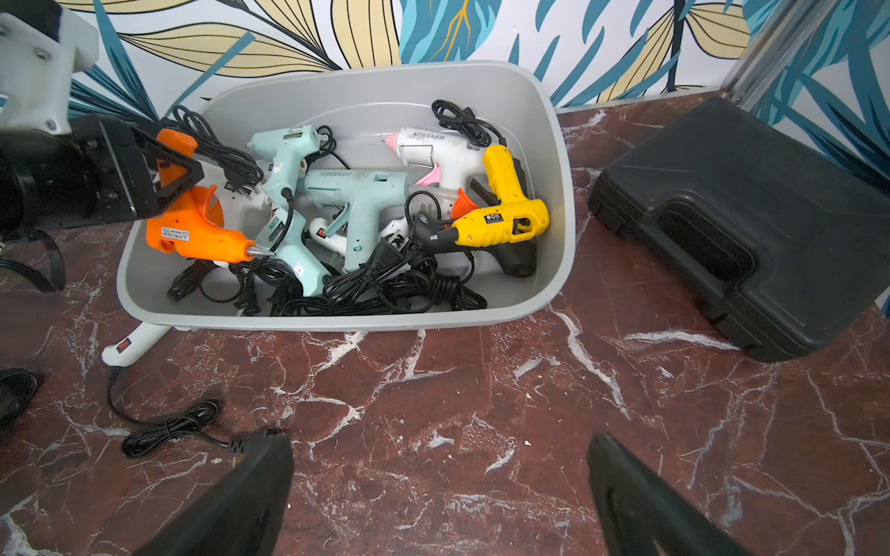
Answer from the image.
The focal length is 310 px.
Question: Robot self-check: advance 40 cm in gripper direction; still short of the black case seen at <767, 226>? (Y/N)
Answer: N

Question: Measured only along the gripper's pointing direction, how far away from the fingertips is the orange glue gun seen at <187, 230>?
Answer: 22.6 cm

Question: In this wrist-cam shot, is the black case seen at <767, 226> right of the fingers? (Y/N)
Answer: Y

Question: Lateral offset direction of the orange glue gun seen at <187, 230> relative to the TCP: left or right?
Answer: left

